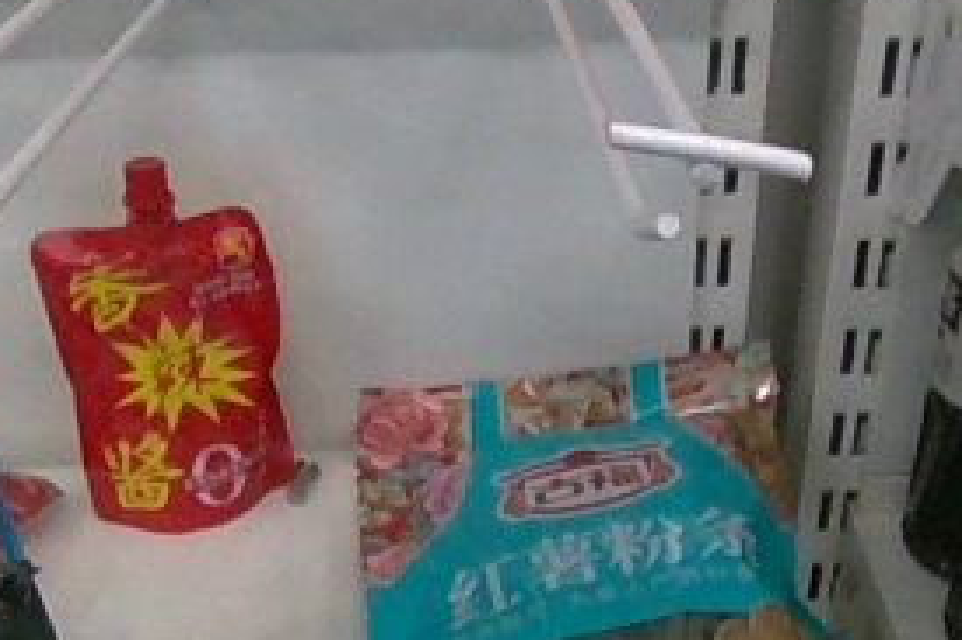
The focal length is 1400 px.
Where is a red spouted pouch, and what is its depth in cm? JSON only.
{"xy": [162, 302], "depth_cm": 59.3}
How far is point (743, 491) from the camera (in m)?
0.586
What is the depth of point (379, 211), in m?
0.634
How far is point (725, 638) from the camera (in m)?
0.499
